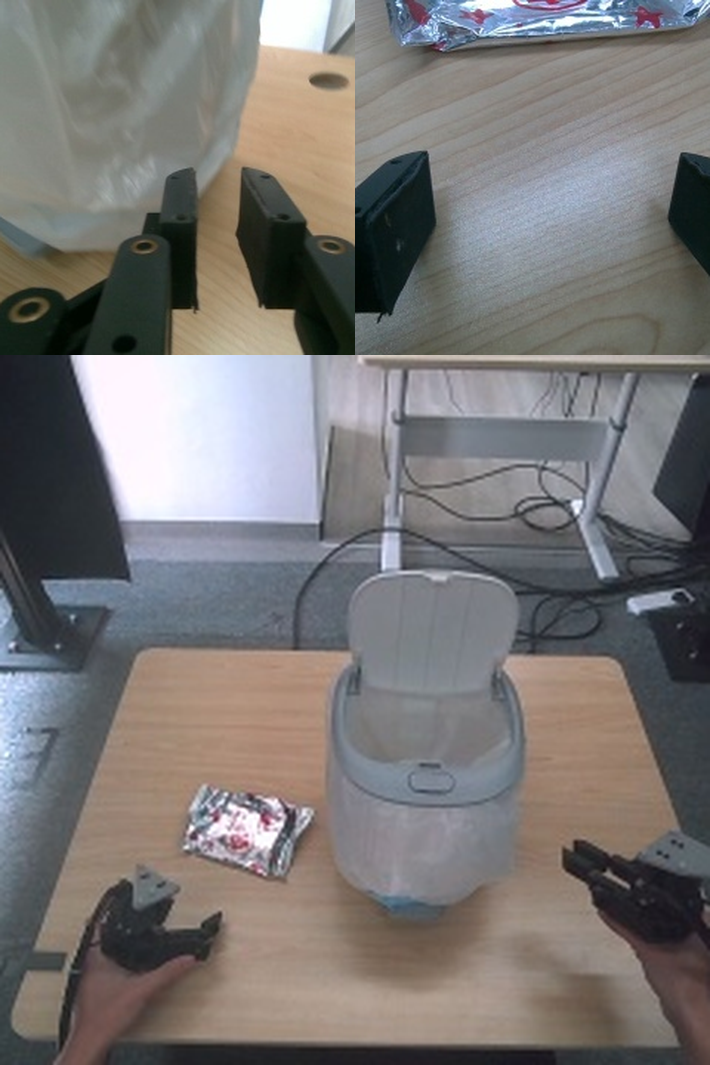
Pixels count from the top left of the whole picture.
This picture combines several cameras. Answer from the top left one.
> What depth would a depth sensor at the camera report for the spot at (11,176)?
0.142 meters
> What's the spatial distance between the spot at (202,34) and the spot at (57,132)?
0.087 meters
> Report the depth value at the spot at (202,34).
0.162 meters
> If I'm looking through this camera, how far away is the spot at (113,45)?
0.138 meters
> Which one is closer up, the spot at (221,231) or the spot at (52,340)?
The spot at (52,340)
